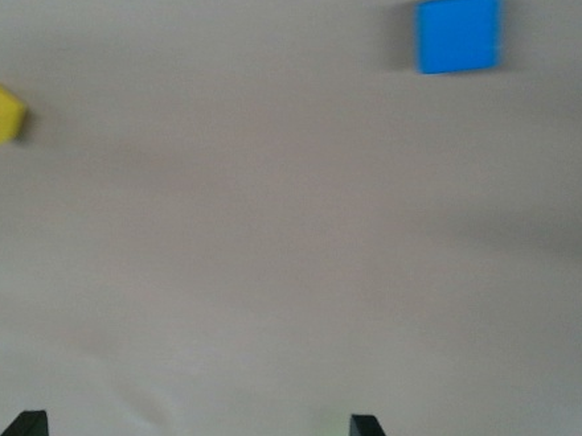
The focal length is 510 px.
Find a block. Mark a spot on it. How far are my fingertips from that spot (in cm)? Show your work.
Where the fingertips would meet: at (205, 426), depth ≈ 16.4 cm
Block: at (457, 25), depth ≈ 35.6 cm
Forward = object depth - fingertip depth = 35.6 - 16.4 = 19.2 cm
Right of the fingertips ≈ 16.4 cm
Down from the fingertips ≈ -21.0 cm
Straight-line distance = √(forward² + right² + down²) = √(19.2² + 16.4² + (-21.0)²) = 32.8 cm
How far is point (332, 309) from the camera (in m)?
0.56
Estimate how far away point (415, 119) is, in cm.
43.9
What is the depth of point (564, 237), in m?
0.45
